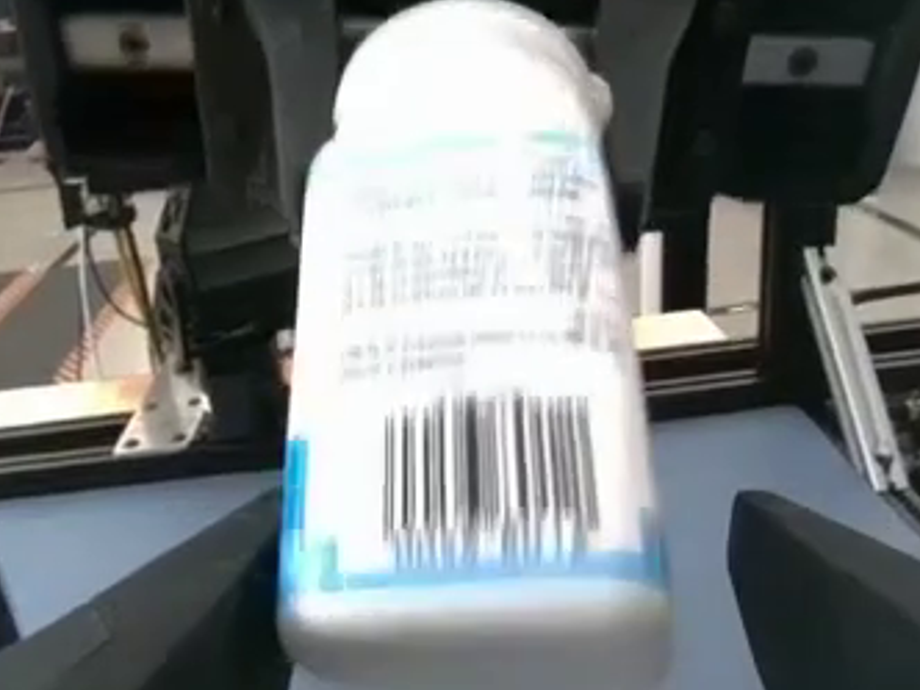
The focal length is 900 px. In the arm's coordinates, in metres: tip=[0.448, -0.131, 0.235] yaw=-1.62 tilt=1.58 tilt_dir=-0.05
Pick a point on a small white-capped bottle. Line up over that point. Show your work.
Small white-capped bottle: pixel (472, 583)
Going straight down, the gripper lands at: (523, 527)
Offset right in the picture ≈ -0.008 m
Offset up in the picture ≈ -0.028 m
Picture right, in the arm's axes = (cos(yaw), sin(yaw)) = (cos(-1.62), sin(-1.62)) = (-0.049, -0.999)
Picture up, in the arm's axes = (-sin(yaw), cos(yaw)) = (0.999, -0.049)
Move = offset right × picture right + offset up × picture up = -0.008 × (-0.049, -0.999) + (-0.028) × (0.999, -0.049) = (-0.028, 0.009) m
New position = tip + move = (0.448, -0.131) + (-0.028, 0.009) = (0.420, -0.122) m
Length of the move = √((-0.028)² + 0.009²) = 0.029 m
Lined up already (within 0.02 m)? 0.029 ≥ 0.02, so no
